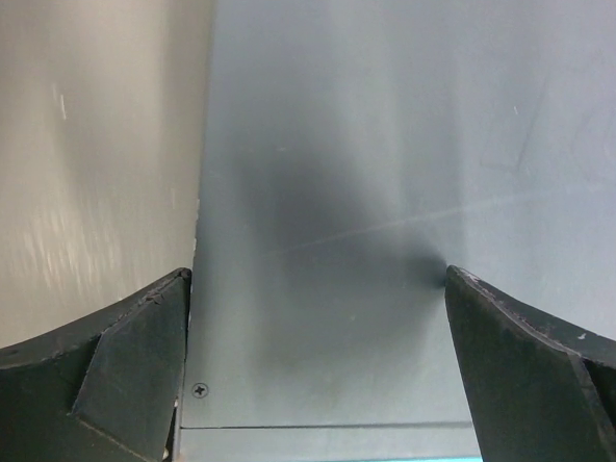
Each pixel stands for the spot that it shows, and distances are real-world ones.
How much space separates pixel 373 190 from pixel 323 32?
0.189 ft

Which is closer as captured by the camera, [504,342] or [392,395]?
[504,342]

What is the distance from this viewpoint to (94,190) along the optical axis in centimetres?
16.3

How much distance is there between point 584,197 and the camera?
153 millimetres

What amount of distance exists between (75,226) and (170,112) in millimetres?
60

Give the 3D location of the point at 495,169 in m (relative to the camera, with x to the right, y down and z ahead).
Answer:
(0.070, -0.023, 0.149)

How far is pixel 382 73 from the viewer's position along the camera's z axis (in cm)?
14.2

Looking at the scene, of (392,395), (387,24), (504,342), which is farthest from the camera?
(392,395)

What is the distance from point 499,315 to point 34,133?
0.17 meters

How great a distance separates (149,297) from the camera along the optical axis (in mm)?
115

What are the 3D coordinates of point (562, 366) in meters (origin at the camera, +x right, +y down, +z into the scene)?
(0.048, 0.026, 0.075)

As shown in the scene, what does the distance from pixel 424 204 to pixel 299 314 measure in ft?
0.20

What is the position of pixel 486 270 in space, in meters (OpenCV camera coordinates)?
(0.069, 0.015, 0.155)

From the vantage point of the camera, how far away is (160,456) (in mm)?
117

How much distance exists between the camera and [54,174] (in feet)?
0.53

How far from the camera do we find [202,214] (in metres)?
0.15

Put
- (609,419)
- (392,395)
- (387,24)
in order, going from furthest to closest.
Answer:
(392,395) → (387,24) → (609,419)

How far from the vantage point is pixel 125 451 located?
0.10 metres

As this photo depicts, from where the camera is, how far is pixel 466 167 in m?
0.15

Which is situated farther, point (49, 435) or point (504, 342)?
point (504, 342)

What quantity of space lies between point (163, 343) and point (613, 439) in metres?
0.10

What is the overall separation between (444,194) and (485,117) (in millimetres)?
31

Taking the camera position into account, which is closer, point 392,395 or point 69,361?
point 69,361
